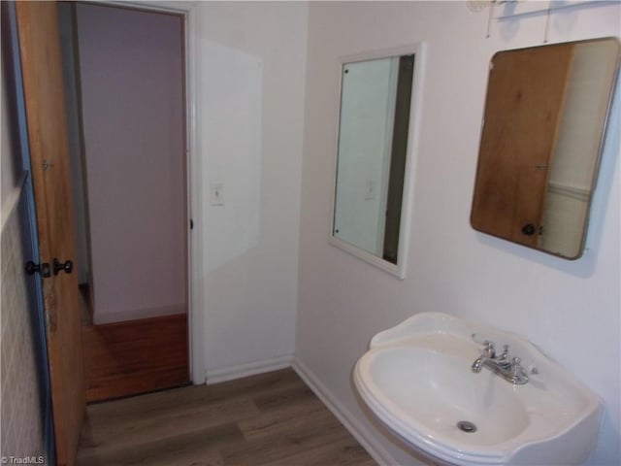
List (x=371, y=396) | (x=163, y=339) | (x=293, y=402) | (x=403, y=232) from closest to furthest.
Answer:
(x=371, y=396) → (x=403, y=232) → (x=293, y=402) → (x=163, y=339)

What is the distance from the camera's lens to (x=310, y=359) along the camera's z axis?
276 centimetres

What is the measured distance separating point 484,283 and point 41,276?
153 cm

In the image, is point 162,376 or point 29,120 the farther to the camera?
point 162,376

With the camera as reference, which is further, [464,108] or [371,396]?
[464,108]

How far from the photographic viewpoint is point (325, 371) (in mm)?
2611

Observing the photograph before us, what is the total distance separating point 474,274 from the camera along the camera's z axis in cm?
160

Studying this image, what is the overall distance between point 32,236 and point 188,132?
0.91 metres

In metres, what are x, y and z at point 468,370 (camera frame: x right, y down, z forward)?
(0.50, 0.44, 1.47)

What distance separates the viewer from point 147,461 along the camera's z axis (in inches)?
82.4

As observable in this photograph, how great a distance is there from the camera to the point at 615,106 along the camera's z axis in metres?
1.15

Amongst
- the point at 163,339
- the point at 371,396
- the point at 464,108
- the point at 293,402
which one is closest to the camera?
the point at 371,396

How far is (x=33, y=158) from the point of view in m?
1.45

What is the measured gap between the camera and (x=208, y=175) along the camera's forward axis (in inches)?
96.7

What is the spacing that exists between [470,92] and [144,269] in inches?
111

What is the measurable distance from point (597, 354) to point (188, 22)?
2163mm

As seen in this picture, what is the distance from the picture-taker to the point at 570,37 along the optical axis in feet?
4.07

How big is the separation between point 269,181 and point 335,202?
1.50 feet

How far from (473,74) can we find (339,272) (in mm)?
1196

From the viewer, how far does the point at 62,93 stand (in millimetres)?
1952

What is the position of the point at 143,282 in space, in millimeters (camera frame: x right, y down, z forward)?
(-1300, 388, 3596)

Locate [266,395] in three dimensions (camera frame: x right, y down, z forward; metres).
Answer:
(-0.25, 0.93, 2.65)

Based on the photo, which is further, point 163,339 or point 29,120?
point 163,339
